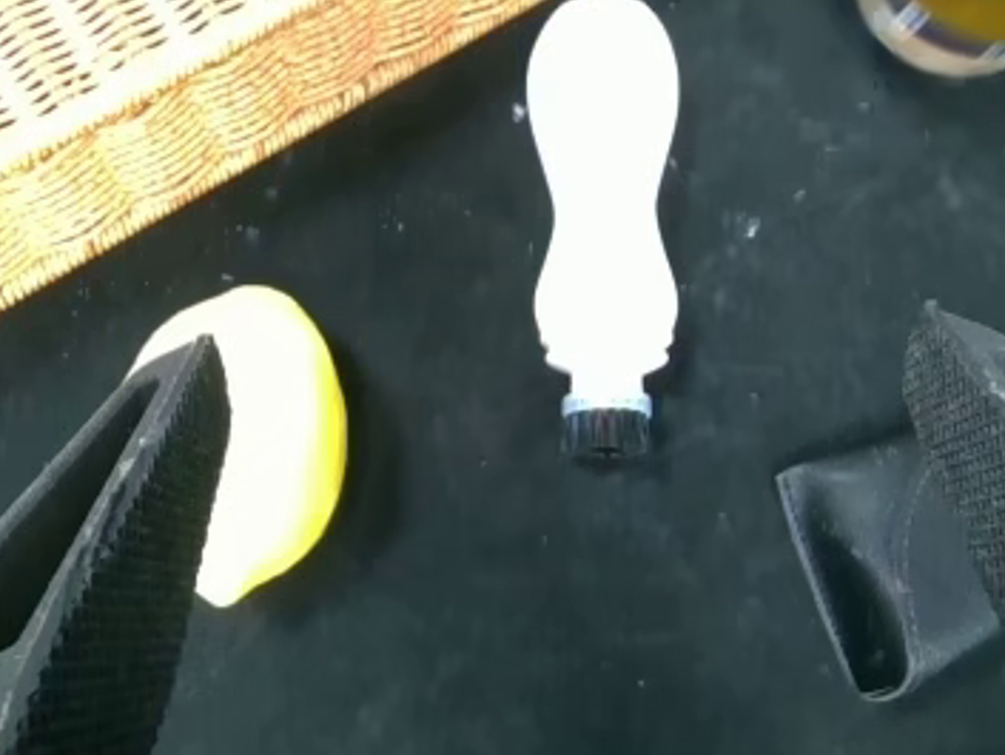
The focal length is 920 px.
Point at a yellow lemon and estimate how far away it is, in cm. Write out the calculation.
Position in the image: (286, 443)
Edge pixels: (217, 296), (290, 569)
Apparent span = sqrt((290 - 217)**2 + (569 - 296)**2) = 283 px
Real span ~ 8.0 cm
Distance = focal length * real span / apparent span = 920 * 8.0 / 283 = 26.0 cm
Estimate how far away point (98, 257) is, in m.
0.308
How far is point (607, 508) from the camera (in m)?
0.291
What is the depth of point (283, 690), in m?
0.273
